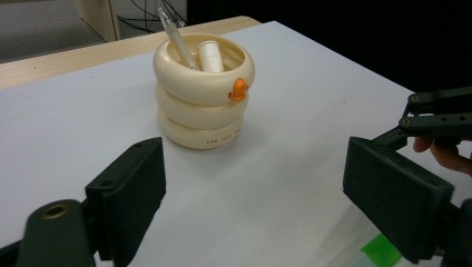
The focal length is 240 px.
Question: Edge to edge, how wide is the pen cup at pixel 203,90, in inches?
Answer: 3.6 in

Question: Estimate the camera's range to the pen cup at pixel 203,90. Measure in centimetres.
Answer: 21.3 cm

